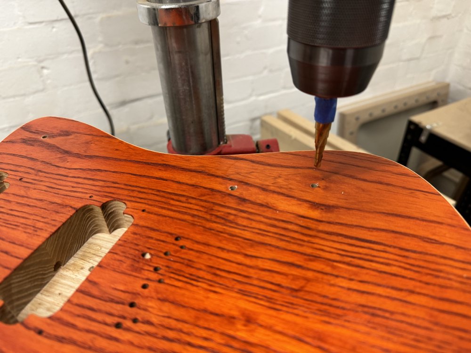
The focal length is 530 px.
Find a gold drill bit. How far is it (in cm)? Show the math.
Pixel: (320, 141)
Edge pixels: (316, 167), (323, 124)
Size in pixels = √((323 − 316)² + (167 − 124)²) = 44 px
Actual size ≈ 2.4 cm
Distance from the camera = focal length × actual size ÷ size in pixels = 530 × 2.4 ÷ 44 = 28.9 cm
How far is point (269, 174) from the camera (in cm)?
31.5
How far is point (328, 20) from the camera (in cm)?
23.8
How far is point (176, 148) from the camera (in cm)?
38.6
